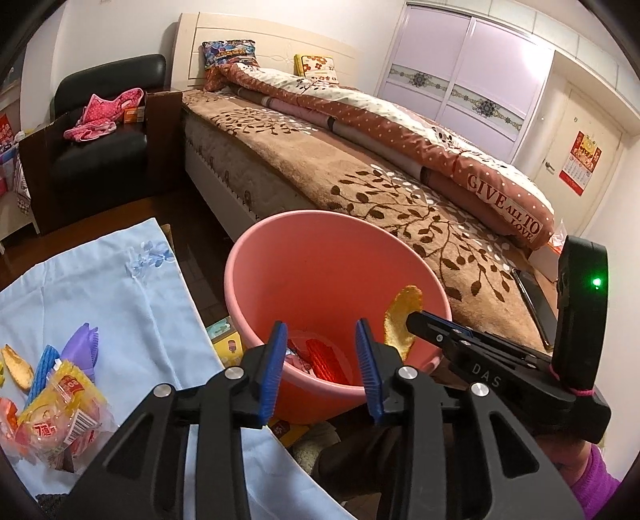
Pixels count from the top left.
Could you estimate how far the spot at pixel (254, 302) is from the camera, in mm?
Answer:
It's about 268 mm away.
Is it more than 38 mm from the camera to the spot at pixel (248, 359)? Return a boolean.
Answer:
True
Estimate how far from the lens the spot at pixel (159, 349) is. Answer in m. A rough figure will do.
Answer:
Depth: 0.15 m.
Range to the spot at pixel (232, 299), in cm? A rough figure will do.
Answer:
Around 17 cm.
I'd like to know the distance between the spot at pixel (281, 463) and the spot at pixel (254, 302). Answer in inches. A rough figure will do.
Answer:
Close to 7 in.
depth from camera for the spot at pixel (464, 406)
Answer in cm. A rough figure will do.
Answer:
Maybe 6 cm.
